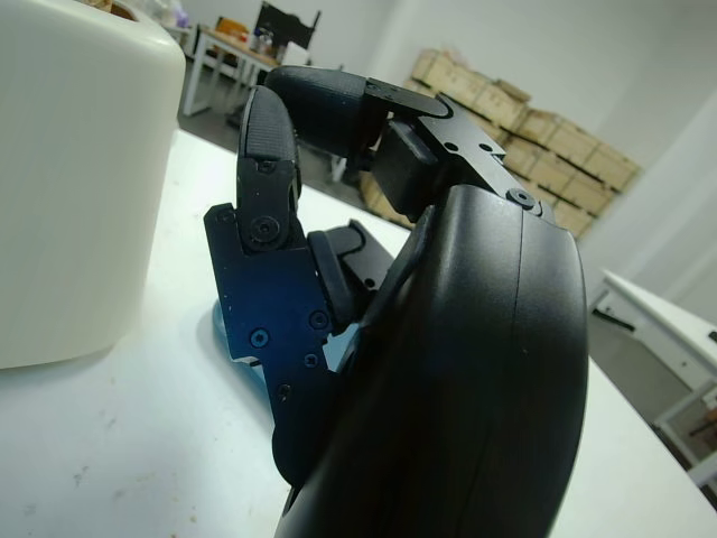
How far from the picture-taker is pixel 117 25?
12.1 centimetres

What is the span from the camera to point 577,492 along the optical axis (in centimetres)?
29.4

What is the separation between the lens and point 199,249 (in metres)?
0.34

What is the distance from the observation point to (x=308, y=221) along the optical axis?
0.50m
